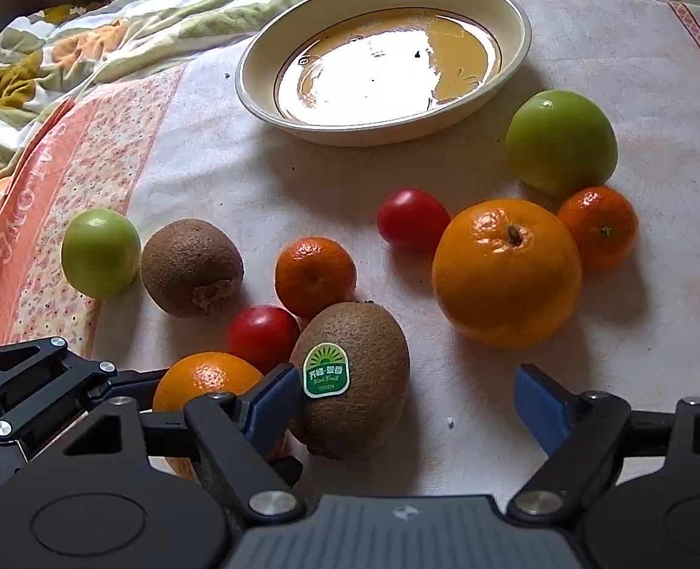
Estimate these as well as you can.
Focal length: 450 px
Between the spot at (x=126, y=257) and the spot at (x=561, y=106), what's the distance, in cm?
24.7 centimetres
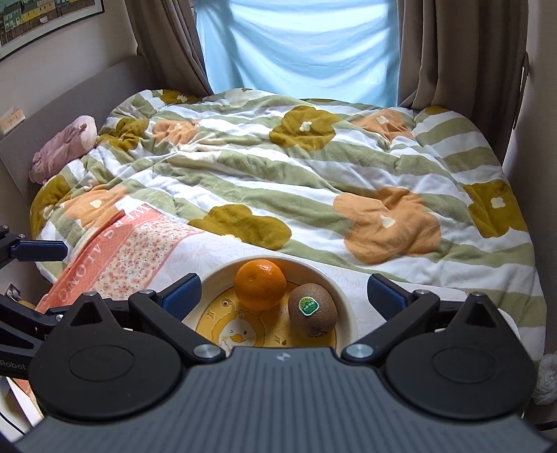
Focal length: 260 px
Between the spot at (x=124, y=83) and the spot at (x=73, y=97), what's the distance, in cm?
34.6 centimetres
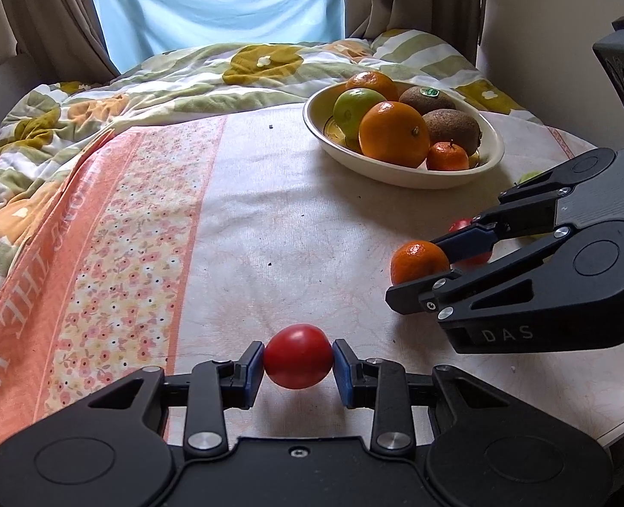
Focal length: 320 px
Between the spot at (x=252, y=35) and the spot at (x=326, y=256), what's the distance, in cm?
147.3 centimetres
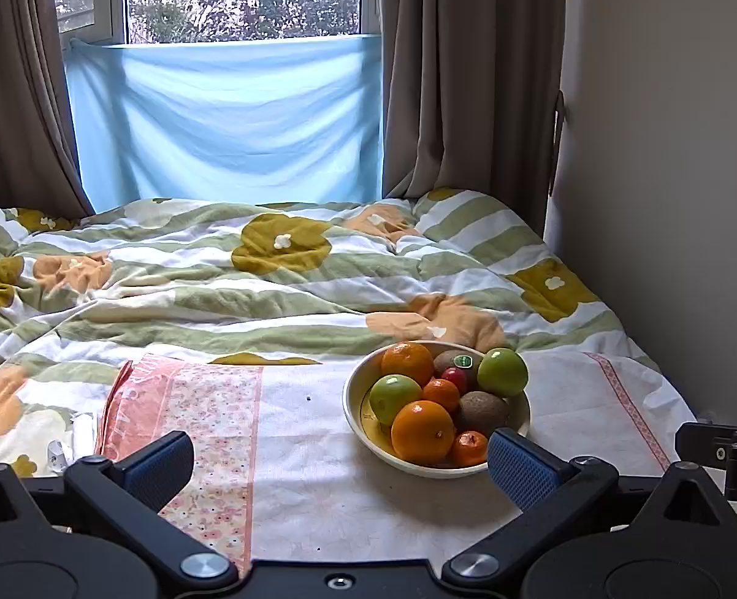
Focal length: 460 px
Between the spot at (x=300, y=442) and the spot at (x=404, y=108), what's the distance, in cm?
118.9 centimetres
